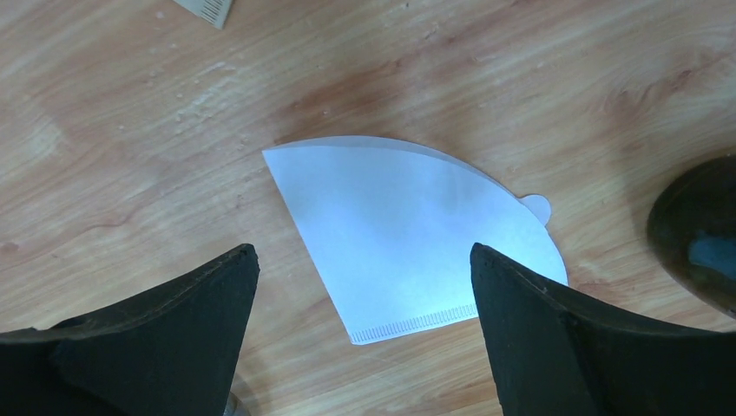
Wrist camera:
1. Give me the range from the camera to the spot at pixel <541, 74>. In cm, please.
Depth: 14.6 centimetres.
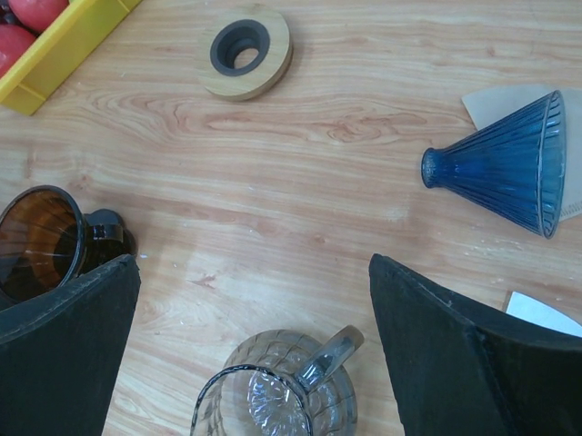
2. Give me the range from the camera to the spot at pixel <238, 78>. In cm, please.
Depth: 36.7 centimetres.
